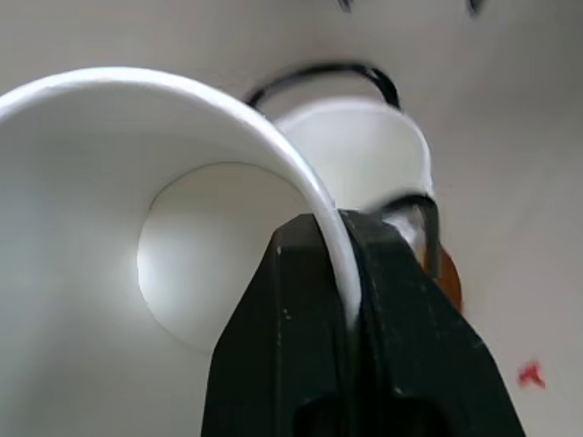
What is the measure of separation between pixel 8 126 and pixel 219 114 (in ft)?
0.086

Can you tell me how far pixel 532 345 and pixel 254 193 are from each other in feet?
0.636

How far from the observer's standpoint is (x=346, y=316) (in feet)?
0.223

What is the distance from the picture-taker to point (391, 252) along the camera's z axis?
73 millimetres

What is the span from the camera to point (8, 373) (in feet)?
0.312

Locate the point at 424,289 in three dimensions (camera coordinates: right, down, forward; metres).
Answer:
(0.015, 0.008, 0.069)

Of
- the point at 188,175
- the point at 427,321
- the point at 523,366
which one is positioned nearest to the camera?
the point at 427,321

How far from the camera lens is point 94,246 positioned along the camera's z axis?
12.5cm

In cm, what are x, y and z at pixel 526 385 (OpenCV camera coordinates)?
(10.3, 7.3, 26.1)

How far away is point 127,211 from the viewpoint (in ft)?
0.429

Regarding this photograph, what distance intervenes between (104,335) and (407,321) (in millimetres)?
83

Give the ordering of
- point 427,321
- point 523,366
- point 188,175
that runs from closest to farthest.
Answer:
1. point 427,321
2. point 188,175
3. point 523,366

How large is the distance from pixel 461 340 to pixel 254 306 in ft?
0.076

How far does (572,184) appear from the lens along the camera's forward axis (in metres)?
0.322

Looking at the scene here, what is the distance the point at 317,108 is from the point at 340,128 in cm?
1.3

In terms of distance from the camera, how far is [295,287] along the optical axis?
67 mm

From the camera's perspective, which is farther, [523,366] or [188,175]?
[523,366]

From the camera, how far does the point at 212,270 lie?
138 mm

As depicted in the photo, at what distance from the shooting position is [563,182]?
324 millimetres

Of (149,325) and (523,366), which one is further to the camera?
(523,366)

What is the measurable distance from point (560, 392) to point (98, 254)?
0.215 m

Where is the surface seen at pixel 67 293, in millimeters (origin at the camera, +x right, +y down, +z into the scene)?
(-47, 16, 118)
